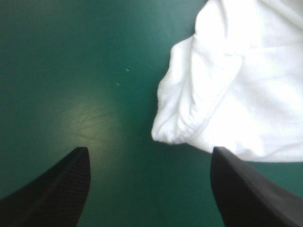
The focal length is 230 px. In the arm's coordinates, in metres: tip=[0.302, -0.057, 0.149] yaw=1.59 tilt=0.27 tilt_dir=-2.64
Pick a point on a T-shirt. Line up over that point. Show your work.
T-shirt: at (227, 90)
Spot straight below the gripper: (161, 134)
Gap right in the image ≈ 0.049 m
Gap up in the image ≈ 0.031 m
Image right, in the arm's axes = (cos(yaw), sin(yaw)) = (cos(1.59), sin(1.59)) = (-0.019, 1.000)
Image up, in the arm's axes = (-sin(yaw), cos(yaw)) = (-1.000, -0.019)
Move = gap right × image right + gap up × image up = 0.049 × (-0.019, 1.000) + 0.031 × (-1.000, -0.019) = (-0.032, 0.048) m
New position = tip + move = (0.302, -0.057) + (-0.032, 0.048) = (0.270, -0.009) m
Distance to move = √((-0.032)² + 0.048²) = 0.058 m
Lined up already (within 0.02 m)? 0.058 ≥ 0.02, so no
